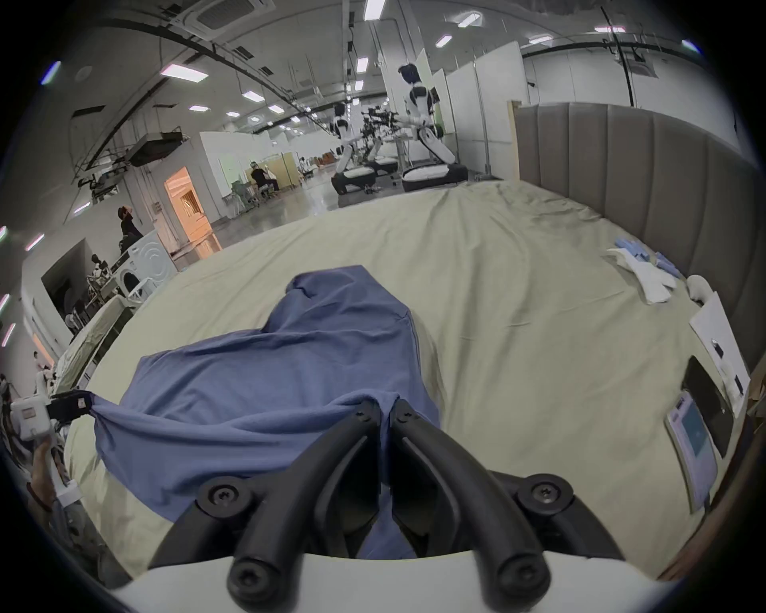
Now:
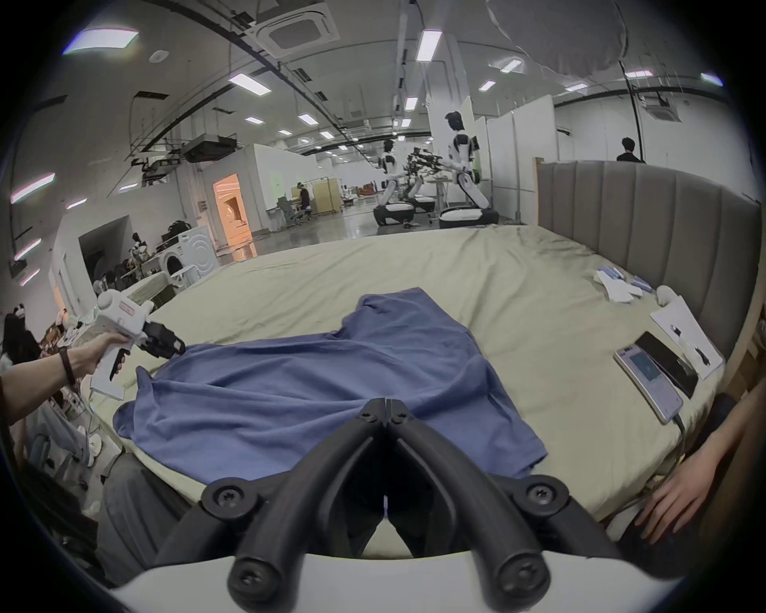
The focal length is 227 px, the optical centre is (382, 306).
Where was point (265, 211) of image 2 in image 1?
[221, 199]
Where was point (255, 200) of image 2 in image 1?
[209, 190]
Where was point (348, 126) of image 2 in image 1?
[298, 96]
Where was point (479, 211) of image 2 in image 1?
[445, 167]
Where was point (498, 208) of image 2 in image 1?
[466, 163]
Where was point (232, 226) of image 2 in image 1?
[192, 220]
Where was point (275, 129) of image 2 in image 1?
[221, 112]
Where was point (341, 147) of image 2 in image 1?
[294, 120]
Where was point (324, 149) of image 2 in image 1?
[276, 124]
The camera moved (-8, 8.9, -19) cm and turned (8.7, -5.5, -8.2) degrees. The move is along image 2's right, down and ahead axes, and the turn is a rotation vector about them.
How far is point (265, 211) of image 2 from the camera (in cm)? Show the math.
Match in image 1: (221, 199)
Lens distortion: too large to triangulate
Depth by eye ≈ 636.8 cm
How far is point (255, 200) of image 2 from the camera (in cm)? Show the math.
Match in image 1: (209, 190)
Lens distortion: too large to triangulate
Depth by eye ≈ 617.6 cm
